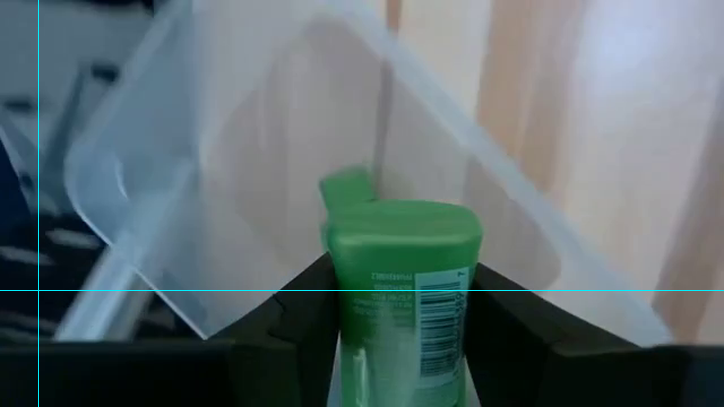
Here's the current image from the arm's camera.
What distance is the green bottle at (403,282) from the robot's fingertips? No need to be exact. The gap is 30 millimeters.
